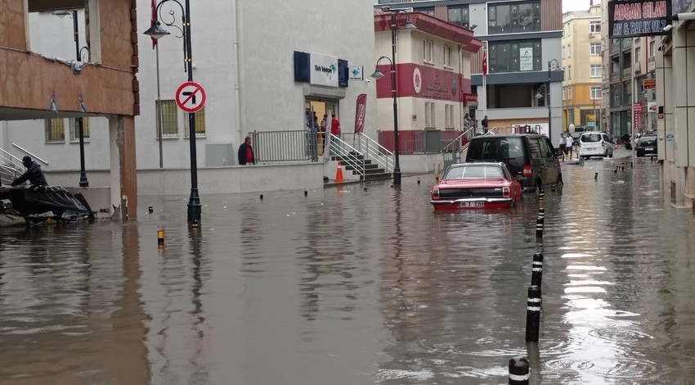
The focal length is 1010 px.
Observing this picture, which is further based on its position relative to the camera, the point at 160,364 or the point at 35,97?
the point at 35,97

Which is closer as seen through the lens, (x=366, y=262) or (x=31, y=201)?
(x=366, y=262)

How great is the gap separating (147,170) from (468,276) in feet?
80.0

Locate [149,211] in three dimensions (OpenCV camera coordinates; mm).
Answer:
(-5234, 507, 26641)

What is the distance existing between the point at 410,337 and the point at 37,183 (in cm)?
1789

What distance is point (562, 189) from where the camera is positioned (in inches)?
1253

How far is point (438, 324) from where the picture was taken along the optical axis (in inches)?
368

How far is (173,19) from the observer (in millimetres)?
36875

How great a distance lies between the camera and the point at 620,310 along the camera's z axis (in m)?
9.90

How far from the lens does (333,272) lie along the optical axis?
13375 mm

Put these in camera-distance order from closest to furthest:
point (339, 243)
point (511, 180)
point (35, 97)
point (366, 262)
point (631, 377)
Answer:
point (631, 377) → point (366, 262) → point (339, 243) → point (35, 97) → point (511, 180)

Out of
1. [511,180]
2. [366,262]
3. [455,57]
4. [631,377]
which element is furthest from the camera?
[455,57]

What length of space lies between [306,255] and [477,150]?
1346 cm

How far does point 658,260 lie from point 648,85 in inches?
1304

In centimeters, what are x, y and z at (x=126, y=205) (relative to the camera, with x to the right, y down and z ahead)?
(-525, 30, 2395)

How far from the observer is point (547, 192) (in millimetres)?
30312

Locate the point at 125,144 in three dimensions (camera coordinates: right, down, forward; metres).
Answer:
(-5.20, -1.12, 23.64)

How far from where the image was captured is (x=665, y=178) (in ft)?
98.4

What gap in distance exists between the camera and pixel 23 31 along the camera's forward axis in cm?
2009

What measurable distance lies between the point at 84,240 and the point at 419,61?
132ft

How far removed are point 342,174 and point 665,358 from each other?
34604 mm

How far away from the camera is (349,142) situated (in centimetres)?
4666
